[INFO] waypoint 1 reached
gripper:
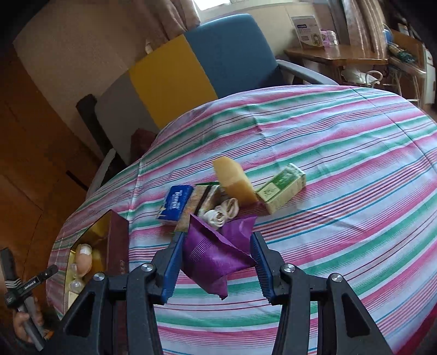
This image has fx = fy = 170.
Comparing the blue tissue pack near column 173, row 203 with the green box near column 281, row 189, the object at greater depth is the blue tissue pack.
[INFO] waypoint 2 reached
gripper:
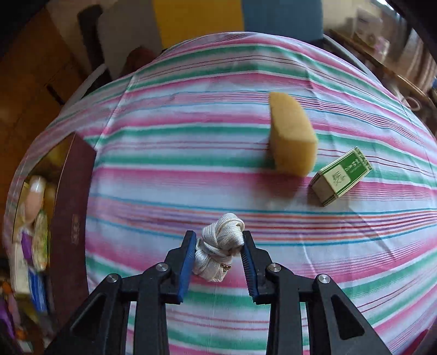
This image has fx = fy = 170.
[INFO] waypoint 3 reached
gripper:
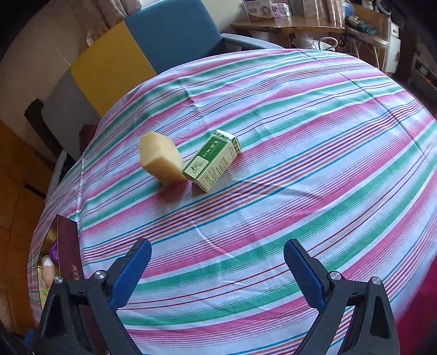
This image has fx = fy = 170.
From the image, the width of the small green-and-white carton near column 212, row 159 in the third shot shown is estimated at 4 cm.
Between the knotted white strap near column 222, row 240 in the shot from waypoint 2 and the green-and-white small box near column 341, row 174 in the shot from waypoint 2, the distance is 12 cm.
